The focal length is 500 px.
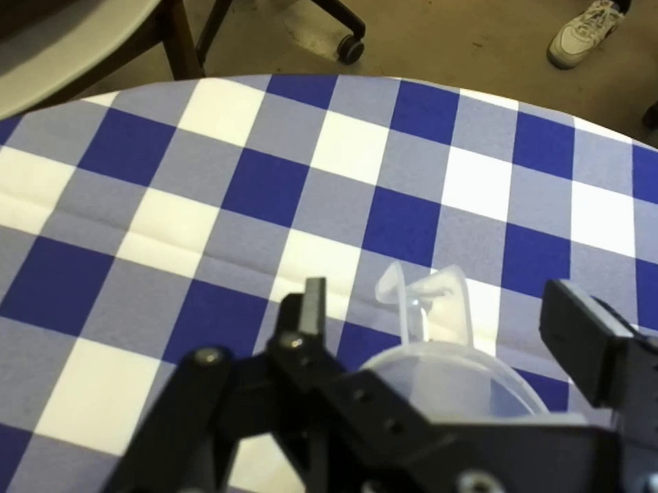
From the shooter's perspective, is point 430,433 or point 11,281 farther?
point 11,281

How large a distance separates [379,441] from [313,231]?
205 millimetres

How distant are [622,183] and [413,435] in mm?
304

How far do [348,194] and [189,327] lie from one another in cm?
11.7

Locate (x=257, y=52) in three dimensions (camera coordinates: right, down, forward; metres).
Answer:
(-0.194, -0.528, 1.371)

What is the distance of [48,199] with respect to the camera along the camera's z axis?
275 millimetres

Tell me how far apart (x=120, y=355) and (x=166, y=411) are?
0.538ft

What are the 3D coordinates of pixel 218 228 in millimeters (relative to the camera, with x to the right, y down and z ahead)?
(-61, -10, 278)

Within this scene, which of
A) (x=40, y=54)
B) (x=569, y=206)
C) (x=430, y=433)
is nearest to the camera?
(x=430, y=433)

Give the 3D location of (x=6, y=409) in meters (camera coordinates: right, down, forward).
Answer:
(-0.145, 0.074, 0.230)

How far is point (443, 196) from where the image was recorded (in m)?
0.303

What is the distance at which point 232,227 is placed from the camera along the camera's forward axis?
0.918ft

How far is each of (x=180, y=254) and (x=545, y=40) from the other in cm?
157.5

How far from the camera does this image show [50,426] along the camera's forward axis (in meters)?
0.229

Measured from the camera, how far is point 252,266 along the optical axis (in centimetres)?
27.1

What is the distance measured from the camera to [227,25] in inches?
55.21

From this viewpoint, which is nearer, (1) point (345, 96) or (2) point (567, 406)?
(2) point (567, 406)

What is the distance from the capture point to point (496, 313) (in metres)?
0.274

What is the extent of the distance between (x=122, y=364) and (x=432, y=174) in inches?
7.97

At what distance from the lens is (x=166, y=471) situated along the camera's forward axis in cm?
8.4

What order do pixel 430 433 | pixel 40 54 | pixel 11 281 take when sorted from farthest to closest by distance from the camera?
pixel 40 54
pixel 11 281
pixel 430 433

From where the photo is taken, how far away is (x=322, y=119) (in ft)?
1.041

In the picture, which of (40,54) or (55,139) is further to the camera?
(40,54)
